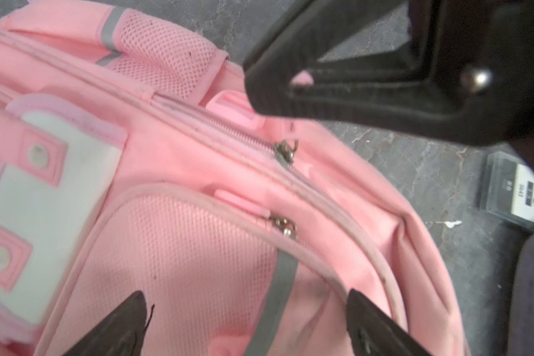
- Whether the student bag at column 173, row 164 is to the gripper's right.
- No
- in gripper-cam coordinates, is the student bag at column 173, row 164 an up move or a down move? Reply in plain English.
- In the picture, up.
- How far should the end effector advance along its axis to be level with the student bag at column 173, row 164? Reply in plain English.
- 5.2 centimeters or so.
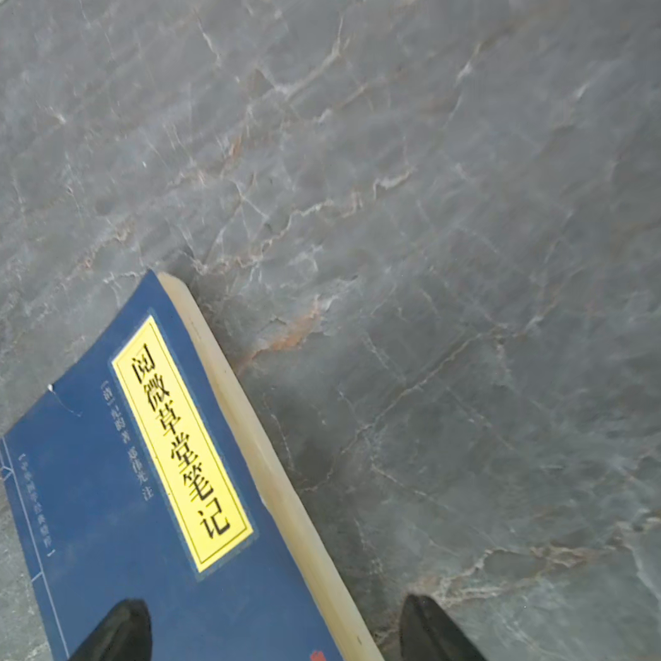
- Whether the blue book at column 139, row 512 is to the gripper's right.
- No
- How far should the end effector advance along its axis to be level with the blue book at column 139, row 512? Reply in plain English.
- 6.8 centimeters or so.
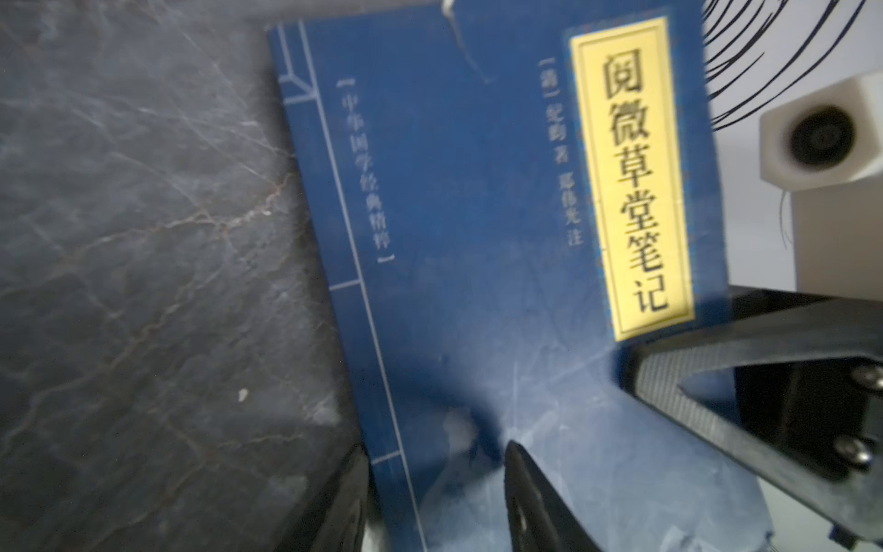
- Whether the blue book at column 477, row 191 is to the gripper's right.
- Yes
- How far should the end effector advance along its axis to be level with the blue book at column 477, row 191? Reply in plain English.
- 3.1 centimeters or so.
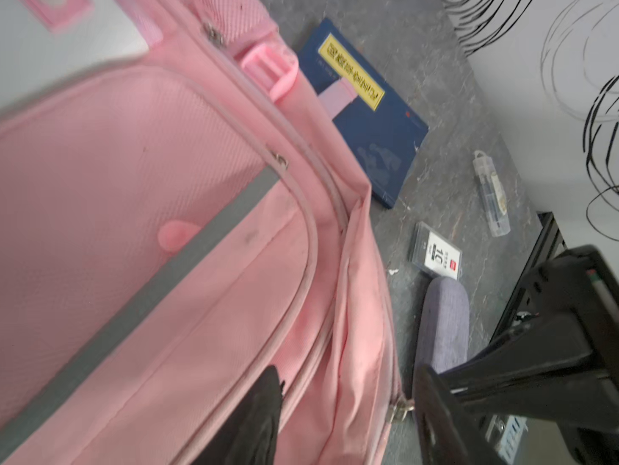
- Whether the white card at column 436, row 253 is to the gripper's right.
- Yes
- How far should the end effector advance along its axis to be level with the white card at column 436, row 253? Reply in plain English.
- 25.1 centimeters or so.
